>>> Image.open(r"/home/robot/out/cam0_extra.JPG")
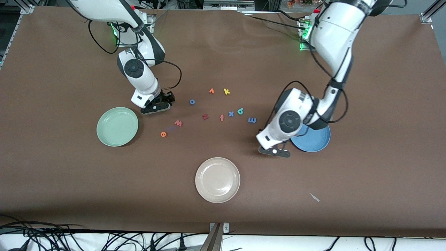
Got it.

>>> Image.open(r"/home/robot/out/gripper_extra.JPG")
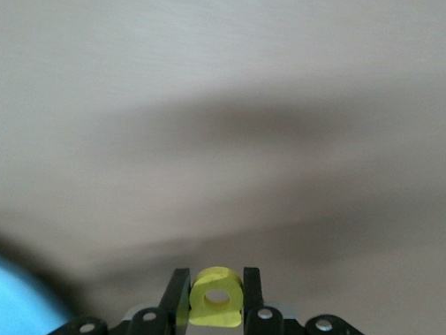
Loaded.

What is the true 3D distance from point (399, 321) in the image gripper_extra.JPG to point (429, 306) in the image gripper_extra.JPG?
20 mm
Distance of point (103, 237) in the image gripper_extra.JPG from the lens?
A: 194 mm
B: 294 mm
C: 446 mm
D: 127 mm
A
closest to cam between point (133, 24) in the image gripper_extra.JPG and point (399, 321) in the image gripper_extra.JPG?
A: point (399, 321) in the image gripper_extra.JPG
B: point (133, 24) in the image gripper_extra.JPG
B
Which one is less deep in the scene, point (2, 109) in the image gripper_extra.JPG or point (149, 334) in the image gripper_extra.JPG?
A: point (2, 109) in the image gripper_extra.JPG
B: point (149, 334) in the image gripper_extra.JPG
B
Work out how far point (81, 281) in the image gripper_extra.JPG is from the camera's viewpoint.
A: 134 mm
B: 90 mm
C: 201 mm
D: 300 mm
C
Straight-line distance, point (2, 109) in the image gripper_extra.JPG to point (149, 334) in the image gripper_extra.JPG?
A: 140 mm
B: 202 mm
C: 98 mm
A
